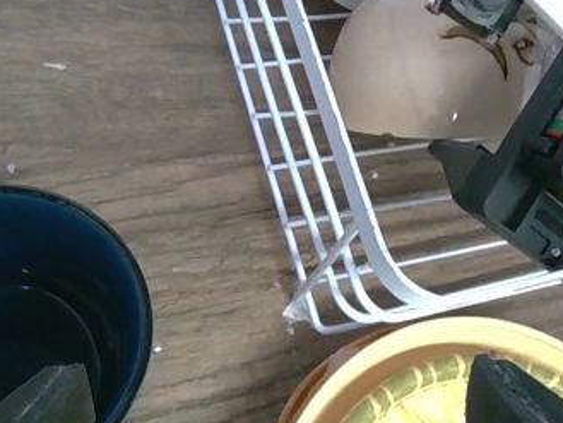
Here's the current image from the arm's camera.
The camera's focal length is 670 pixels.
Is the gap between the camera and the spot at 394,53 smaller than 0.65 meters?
yes
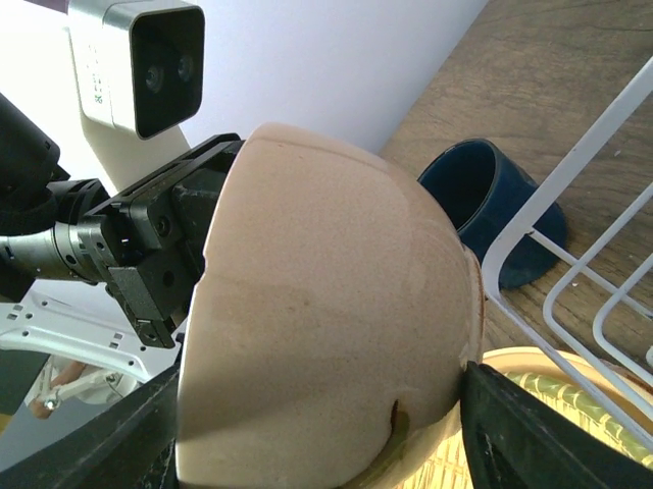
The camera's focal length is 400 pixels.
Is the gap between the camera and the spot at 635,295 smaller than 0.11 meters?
no
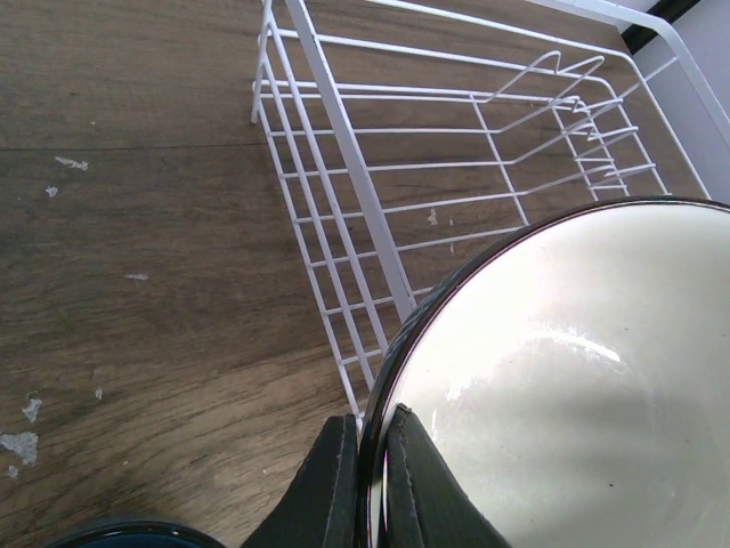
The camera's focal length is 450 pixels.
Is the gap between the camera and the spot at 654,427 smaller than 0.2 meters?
yes
